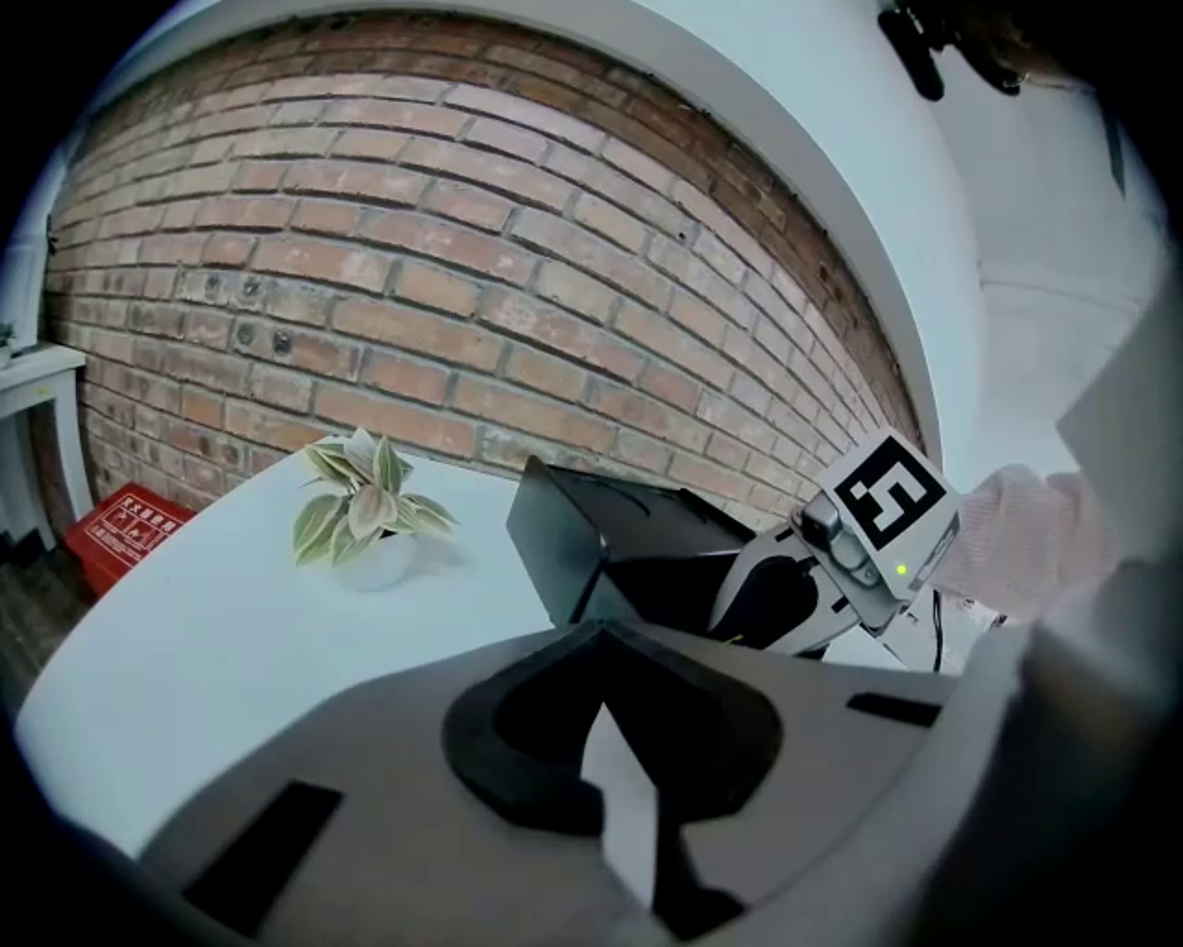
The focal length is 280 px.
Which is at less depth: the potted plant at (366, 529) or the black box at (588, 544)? the potted plant
